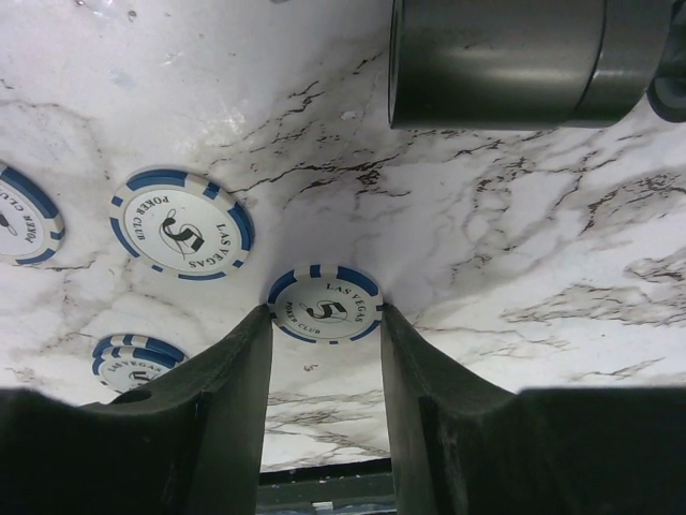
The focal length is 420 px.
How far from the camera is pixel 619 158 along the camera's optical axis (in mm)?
104

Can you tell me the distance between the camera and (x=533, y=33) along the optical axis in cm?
6.2

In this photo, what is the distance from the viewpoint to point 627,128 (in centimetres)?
9.9

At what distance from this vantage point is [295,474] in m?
0.279

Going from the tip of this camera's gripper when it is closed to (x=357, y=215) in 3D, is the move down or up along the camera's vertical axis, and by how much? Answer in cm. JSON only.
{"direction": "up", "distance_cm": 3.2}

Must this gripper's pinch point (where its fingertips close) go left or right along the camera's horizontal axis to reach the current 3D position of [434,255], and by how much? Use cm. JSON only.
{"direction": "right", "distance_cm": 3.3}

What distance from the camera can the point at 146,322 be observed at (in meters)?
0.158

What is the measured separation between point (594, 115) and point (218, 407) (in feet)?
0.268

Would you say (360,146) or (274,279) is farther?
(274,279)

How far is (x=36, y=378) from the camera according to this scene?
0.191 meters

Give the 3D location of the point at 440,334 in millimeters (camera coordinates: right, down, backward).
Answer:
(35, 28, -159)

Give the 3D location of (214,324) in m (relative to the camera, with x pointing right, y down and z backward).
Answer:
(-0.049, 0.024, -0.158)

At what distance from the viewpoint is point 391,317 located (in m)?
0.127

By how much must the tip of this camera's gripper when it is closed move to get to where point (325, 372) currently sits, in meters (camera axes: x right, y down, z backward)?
(-0.003, 0.029, -0.032)

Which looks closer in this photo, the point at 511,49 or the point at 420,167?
the point at 511,49

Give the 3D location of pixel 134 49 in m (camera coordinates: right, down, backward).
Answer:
(-0.045, -0.045, -0.089)

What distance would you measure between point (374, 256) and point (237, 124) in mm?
56

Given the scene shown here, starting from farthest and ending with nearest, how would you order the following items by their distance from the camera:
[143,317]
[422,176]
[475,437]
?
1. [143,317]
2. [422,176]
3. [475,437]

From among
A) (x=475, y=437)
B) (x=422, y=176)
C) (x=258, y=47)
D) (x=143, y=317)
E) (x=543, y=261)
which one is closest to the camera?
(x=475, y=437)

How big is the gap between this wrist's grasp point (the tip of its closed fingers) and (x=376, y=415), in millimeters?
86

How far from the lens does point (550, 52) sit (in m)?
0.062

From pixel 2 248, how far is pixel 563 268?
0.177m

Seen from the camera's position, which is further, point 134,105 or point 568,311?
point 568,311

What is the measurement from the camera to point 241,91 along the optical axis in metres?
0.095

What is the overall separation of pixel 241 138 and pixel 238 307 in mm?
67

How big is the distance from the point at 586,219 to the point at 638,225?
0.052 ft

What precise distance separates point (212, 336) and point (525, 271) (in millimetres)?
116
